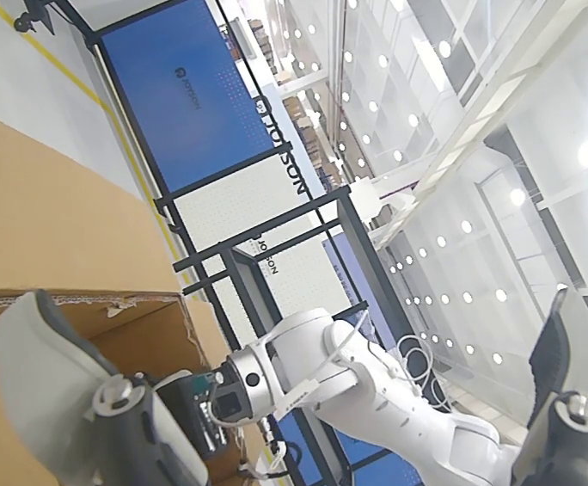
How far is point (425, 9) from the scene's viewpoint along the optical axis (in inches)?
200.51

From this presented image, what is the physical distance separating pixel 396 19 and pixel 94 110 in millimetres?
3956

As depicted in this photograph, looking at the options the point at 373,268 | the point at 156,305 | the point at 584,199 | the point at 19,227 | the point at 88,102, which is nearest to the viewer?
the point at 19,227

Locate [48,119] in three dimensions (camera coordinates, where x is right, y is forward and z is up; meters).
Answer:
(-1.279, 2.368, 0.641)

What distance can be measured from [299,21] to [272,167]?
3294mm

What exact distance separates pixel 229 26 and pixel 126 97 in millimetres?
1017

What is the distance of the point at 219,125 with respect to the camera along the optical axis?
3505mm

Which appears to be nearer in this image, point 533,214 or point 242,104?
point 242,104

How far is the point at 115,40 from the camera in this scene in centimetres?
369.6

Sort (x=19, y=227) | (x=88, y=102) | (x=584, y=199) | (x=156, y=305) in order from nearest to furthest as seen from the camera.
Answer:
(x=19, y=227), (x=156, y=305), (x=88, y=102), (x=584, y=199)

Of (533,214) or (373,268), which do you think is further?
(533,214)

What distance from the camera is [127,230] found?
435 mm

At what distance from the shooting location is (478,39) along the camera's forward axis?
15.756ft

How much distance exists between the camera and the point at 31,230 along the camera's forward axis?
0.929ft

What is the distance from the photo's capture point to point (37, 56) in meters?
2.585

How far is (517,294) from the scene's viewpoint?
5824mm

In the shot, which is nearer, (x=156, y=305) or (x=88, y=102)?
(x=156, y=305)

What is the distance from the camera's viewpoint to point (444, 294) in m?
6.573

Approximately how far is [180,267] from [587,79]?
505.3cm

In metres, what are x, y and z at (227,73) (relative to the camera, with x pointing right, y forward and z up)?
(-0.531, 3.542, 1.369)

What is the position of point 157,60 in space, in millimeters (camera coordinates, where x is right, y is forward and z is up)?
(-1098, 3620, 1478)

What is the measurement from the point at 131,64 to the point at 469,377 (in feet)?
20.759

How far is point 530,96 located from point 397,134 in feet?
6.408
